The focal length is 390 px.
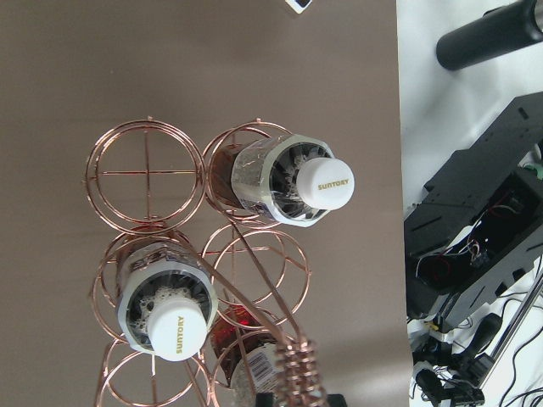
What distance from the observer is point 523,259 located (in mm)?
1081

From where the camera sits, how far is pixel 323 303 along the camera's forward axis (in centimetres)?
56.6

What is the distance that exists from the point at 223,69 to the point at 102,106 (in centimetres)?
15.2

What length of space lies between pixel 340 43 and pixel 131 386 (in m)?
0.526

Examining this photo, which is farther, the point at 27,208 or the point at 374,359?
the point at 374,359

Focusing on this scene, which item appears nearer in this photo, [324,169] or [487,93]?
[324,169]

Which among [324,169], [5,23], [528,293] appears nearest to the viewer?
[324,169]

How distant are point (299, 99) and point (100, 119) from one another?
0.250 metres

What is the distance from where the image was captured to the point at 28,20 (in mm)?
429

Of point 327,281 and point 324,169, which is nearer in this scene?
point 324,169

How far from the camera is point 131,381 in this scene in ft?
1.633

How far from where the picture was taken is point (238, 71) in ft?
1.642

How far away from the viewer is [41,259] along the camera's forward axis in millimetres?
455

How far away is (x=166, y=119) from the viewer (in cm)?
48.1

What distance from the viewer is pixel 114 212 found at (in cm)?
45.3

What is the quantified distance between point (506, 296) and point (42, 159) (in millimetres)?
1349

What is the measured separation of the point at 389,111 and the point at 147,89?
33.1 cm

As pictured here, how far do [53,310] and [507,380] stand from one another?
4.602ft

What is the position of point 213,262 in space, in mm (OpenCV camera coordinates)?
(-76, 73, 511)

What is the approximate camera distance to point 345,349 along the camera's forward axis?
22.95 inches

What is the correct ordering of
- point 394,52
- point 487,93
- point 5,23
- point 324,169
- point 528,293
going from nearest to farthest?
point 324,169 → point 5,23 → point 394,52 → point 528,293 → point 487,93

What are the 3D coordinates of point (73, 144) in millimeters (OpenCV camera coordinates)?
(-228, -71, 453)

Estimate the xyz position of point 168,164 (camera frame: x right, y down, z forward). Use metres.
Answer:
(-0.127, -0.050, 0.486)
